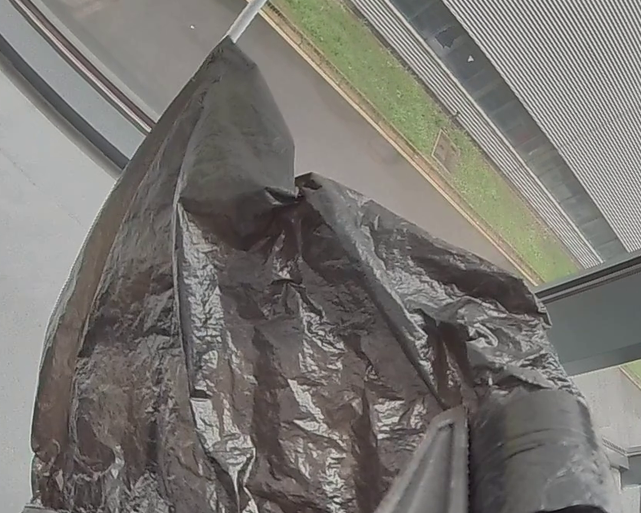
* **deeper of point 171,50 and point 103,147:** point 103,147
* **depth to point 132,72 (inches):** 25.2
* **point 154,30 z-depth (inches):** 22.1
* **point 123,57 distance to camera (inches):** 24.4
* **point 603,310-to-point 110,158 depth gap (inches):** 5.4
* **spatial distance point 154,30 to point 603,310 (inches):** 34.0
